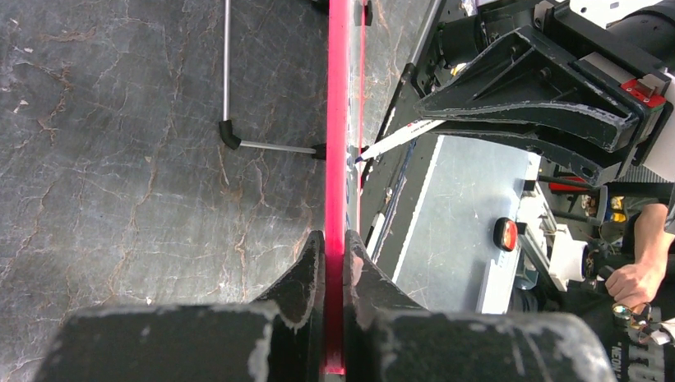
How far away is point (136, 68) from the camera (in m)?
0.252

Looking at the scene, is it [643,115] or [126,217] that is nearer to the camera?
[643,115]

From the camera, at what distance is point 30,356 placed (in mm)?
216

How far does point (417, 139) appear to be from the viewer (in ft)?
1.674

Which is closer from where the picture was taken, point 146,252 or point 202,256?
point 146,252

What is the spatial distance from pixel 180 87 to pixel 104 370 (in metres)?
0.279

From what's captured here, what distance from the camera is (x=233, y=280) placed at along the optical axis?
313 mm

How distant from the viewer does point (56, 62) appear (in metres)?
0.220

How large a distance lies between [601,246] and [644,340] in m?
0.278

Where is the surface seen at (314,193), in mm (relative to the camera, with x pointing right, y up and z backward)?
(-24, -3, -375)

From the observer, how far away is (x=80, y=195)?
0.231m

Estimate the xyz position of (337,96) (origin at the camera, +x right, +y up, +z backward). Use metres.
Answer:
(0.000, 0.029, -0.110)

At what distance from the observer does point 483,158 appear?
2.214 feet

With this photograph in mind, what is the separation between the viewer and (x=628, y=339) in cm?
77.1

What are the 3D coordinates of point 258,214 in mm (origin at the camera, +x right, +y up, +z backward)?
(-73, -21, -327)

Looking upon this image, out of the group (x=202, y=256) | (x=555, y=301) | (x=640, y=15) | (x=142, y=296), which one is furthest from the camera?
(x=555, y=301)

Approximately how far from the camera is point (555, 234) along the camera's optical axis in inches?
38.12

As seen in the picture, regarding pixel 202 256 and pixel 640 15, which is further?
pixel 202 256

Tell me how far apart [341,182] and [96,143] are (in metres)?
0.208

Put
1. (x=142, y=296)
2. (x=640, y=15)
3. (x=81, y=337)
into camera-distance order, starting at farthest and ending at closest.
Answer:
(x=142, y=296)
(x=640, y=15)
(x=81, y=337)

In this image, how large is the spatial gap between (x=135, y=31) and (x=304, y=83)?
0.509 ft

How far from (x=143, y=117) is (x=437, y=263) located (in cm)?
46.2

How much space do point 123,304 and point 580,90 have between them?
32.4 cm
